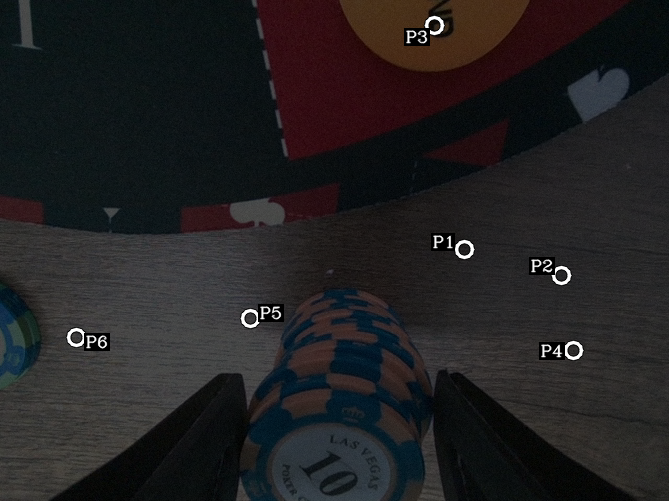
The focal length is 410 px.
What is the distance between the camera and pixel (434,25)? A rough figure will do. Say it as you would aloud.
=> ninety-eight millimetres
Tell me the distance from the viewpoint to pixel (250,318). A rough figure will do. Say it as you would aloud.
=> one hundred twenty-nine millimetres
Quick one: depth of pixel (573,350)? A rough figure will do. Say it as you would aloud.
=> one hundred twenty-nine millimetres
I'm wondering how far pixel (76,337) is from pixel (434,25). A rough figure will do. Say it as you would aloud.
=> one hundred forty-one millimetres
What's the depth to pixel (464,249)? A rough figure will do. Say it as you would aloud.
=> one hundred twenty-one millimetres
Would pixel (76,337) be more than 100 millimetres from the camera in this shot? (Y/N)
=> Y
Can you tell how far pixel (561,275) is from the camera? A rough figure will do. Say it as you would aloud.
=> one hundred twenty-two millimetres
